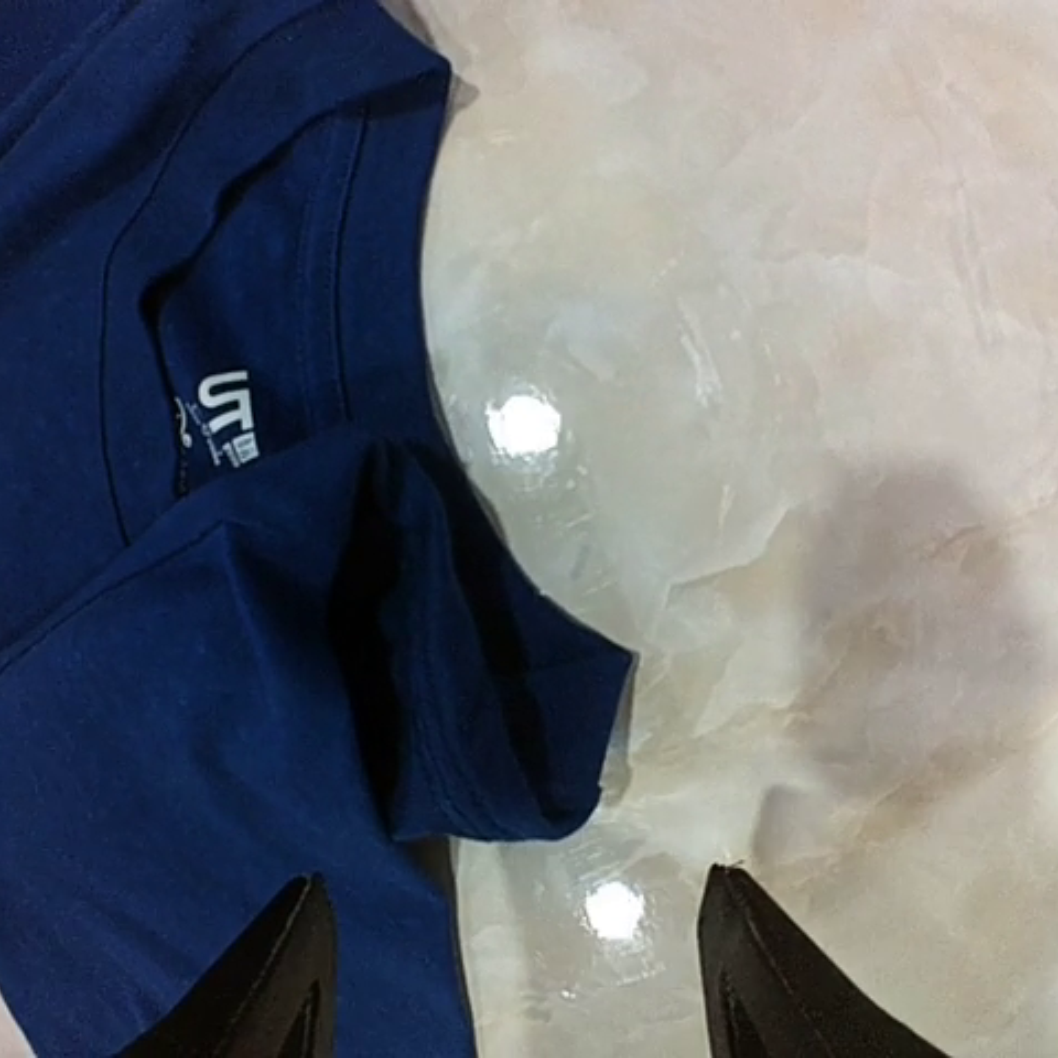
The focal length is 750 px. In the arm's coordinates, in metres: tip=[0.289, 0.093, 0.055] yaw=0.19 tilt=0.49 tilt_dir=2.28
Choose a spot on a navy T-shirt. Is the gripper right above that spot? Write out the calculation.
Navy T-shirt: pixel (175, 633)
Spot straight below the gripper: (557, 836)
Offset right in the picture: about -0.072 m
Offset up in the picture: about 0.033 m
Picture right, in the arm's axes = (cos(yaw), sin(yaw)) = (cos(0.19), sin(0.19)) = (0.982, 0.189)
Picture up, in the arm's axes = (-sin(yaw), cos(yaw)) = (-0.189, 0.982)
Move = offset right * picture right + offset up * picture up = -0.072 * (0.982, 0.189) + 0.033 * (-0.189, 0.982) = (-0.077, 0.019) m
Goal = tip + move = (0.289, 0.093) + (-0.077, 0.019) = (0.212, 0.112) m
Distance to move = sqrt((-0.077)^2 + 0.019^2) = 0.079 m
Lined up (within 0.02 m)? 0.079 >= 0.02, so no
